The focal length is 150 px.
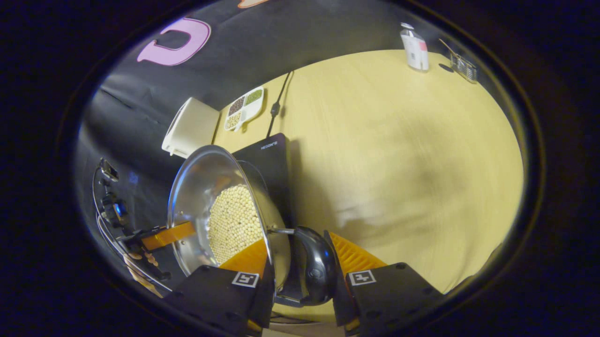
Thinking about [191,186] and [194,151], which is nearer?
[194,151]

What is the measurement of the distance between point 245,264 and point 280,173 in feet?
0.560

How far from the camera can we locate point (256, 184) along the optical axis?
0.433 ft

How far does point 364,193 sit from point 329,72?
364 mm

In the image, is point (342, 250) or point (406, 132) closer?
point (342, 250)

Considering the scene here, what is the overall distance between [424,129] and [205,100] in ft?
2.314

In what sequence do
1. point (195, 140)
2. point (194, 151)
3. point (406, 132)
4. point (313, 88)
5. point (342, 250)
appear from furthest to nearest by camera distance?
1. point (195, 140)
2. point (313, 88)
3. point (406, 132)
4. point (194, 151)
5. point (342, 250)

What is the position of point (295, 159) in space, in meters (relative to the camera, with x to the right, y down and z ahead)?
(-0.011, -0.028, 0.298)

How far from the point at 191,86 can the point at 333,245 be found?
0.660m

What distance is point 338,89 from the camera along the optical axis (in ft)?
0.970

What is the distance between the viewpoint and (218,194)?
0.238 m

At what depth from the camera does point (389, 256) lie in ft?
0.549

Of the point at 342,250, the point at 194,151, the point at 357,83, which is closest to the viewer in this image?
the point at 342,250

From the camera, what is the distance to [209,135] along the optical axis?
0.455m

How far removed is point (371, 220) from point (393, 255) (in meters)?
0.080

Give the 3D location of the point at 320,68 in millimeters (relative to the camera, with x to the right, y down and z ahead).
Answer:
(59, -347, 343)

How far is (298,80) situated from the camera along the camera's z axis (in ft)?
1.204

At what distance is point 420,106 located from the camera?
19.6cm

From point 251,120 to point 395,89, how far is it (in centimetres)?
38.9

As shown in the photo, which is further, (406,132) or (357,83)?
(357,83)

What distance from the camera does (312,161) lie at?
0.279m

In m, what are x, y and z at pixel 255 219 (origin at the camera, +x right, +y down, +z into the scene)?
(-0.062, 0.073, 0.189)

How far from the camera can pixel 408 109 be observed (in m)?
0.210
